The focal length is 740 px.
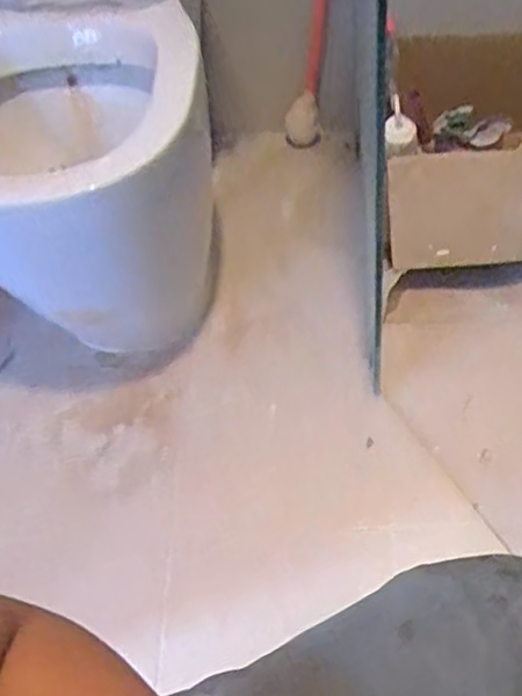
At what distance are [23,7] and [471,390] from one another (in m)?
0.852

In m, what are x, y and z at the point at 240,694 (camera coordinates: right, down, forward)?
(-0.013, 0.197, 0.404)

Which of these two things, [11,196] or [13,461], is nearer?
[11,196]

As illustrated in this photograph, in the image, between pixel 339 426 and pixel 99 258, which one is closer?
pixel 99 258

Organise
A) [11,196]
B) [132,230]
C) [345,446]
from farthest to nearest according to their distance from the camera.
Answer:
[345,446] > [132,230] > [11,196]

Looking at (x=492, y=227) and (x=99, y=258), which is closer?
(x=99, y=258)

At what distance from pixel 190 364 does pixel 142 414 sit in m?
0.114

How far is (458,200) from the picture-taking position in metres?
1.183

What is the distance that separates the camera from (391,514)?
1.085 meters

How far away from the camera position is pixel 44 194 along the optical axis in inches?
34.31

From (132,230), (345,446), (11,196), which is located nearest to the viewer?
(11,196)

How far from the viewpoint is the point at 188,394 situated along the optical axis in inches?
46.94

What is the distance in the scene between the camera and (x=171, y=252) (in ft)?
3.595

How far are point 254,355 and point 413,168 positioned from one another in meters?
0.379

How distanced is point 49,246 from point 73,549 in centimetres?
46.3

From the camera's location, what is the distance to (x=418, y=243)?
47.61 inches

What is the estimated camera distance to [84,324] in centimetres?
118.2

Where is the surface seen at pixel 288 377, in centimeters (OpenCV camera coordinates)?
(4.4, 4.8, 117.7)

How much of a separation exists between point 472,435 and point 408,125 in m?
0.500

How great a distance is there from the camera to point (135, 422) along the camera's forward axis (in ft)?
3.834

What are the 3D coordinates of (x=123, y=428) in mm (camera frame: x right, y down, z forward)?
(-210, 128, 1171)

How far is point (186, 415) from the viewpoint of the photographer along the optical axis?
117.6cm

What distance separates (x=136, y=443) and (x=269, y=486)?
0.713ft
